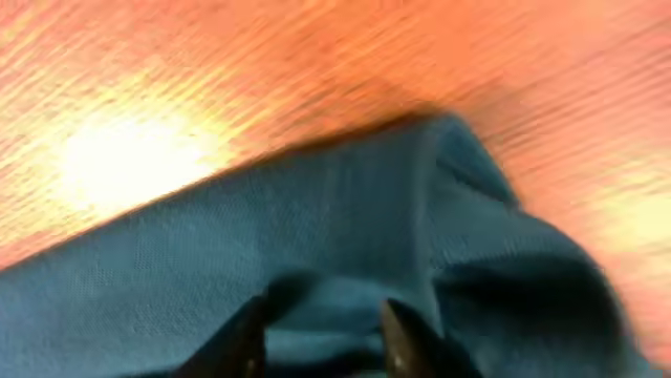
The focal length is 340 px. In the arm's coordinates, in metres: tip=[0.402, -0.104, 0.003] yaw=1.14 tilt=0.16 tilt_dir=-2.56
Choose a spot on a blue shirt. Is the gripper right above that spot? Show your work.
Blue shirt: at (346, 210)
Going straight down, the gripper lands at: (333, 302)
Error right in the picture ≈ 0.003 m
Error up in the picture ≈ 0.029 m
Picture right, in the arm's axes = (cos(yaw), sin(yaw)) = (cos(1.14), sin(1.14)) = (0.418, 0.909)
Picture up, in the arm's axes = (-sin(yaw), cos(yaw)) = (-0.909, 0.418)
Move = error right × picture right + error up × picture up = 0.003 × (0.418, 0.909) + 0.029 × (-0.909, 0.418) = (-0.025, 0.015) m
Goal = tip + move = (0.402, -0.104) + (-0.025, 0.015) = (0.377, -0.089) m
Length of the move = √((-0.025)² + 0.015²) = 0.029 m
Lined up (within 0.02 m)? 0.029 ≥ 0.02, so no
